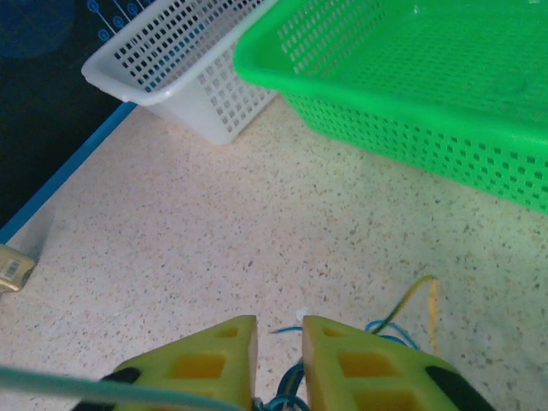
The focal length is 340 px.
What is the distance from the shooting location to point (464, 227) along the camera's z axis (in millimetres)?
217

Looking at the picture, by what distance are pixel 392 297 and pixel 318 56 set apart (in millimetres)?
243

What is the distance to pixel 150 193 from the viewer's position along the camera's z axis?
15.44 inches

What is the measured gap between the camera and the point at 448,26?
1.078 feet

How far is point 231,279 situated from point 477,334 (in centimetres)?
17.1

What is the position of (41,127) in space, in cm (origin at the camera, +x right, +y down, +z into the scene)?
(-37.8, -13.2, 53.6)

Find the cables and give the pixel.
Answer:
(432, 312)

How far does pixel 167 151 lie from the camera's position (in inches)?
16.90

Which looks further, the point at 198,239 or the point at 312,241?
the point at 198,239

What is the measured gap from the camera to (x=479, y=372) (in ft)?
0.561

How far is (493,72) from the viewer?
27.2cm

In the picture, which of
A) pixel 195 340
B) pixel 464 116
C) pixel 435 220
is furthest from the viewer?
pixel 435 220

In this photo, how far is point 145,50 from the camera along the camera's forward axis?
471mm

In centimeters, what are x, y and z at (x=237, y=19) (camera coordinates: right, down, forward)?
(-6.0, -30.2, 52.9)

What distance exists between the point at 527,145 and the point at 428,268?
0.343 feet

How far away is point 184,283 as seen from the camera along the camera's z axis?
289 mm

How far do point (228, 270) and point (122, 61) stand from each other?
35.4 centimetres

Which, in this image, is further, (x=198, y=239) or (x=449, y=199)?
(x=198, y=239)
